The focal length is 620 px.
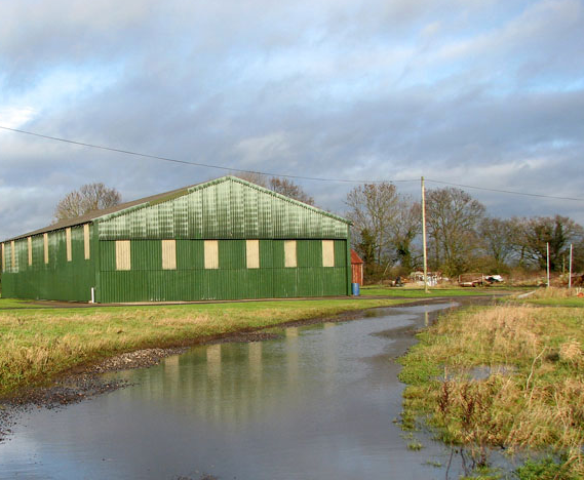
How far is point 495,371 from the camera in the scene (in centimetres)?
1274

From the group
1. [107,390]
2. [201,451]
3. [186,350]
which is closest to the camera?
[201,451]

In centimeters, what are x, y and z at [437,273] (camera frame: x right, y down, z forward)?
(1645, 377, 7012)

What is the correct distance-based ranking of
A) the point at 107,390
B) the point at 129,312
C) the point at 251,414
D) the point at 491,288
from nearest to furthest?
1. the point at 251,414
2. the point at 107,390
3. the point at 129,312
4. the point at 491,288

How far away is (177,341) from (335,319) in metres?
10.3

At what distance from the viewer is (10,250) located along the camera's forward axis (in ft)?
189

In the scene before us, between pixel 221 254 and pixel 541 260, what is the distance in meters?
48.0

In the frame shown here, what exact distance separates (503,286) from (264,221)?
31396 millimetres

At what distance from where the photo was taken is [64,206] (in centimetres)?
7826

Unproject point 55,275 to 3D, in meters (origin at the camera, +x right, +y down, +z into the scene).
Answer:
(-17.71, 2.66, 46.07)

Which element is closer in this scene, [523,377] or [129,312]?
[523,377]

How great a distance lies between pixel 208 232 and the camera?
1658 inches

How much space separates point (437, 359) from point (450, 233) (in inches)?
2305

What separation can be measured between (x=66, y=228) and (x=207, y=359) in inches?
1241

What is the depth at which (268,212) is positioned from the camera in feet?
145

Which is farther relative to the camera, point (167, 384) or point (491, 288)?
point (491, 288)

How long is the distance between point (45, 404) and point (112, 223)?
29444 mm

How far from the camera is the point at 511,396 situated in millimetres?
10058

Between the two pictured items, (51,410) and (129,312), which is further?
(129,312)

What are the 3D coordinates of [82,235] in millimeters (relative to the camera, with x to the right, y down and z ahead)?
(-14068, -309, 41332)

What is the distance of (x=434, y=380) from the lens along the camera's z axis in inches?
489

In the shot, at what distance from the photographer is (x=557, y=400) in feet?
31.2

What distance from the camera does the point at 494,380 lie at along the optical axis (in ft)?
36.7
